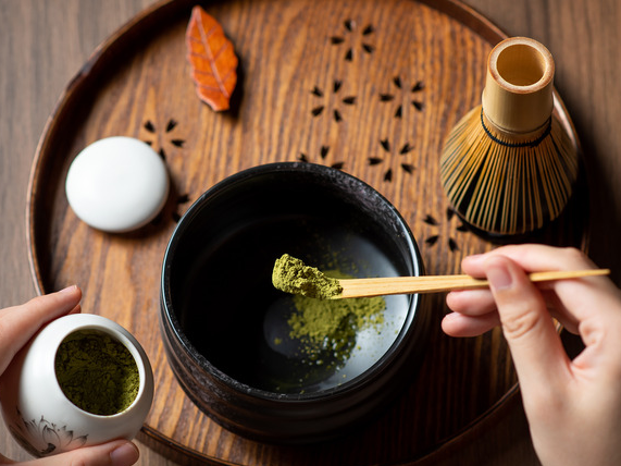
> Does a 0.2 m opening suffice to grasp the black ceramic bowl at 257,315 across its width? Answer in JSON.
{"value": true}
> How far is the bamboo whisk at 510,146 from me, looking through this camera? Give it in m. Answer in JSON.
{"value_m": 0.525}
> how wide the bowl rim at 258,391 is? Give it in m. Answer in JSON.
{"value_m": 0.117}
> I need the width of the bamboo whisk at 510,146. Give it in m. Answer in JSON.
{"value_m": 0.062}
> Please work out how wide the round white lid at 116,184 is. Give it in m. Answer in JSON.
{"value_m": 0.049}
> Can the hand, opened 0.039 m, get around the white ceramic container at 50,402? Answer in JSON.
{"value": false}
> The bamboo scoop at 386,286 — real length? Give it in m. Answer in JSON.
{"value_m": 0.155}
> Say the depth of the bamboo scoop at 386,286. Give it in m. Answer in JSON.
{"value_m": 0.502}
